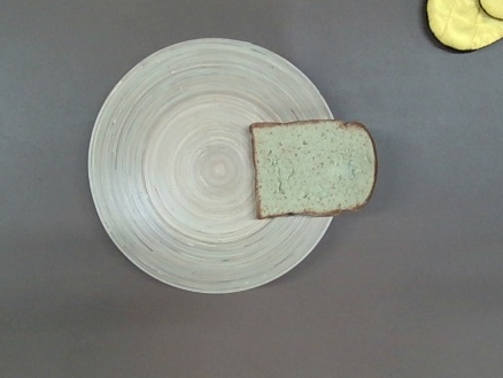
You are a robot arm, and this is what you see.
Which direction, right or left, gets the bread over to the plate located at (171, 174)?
Left.
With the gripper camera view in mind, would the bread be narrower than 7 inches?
Yep.
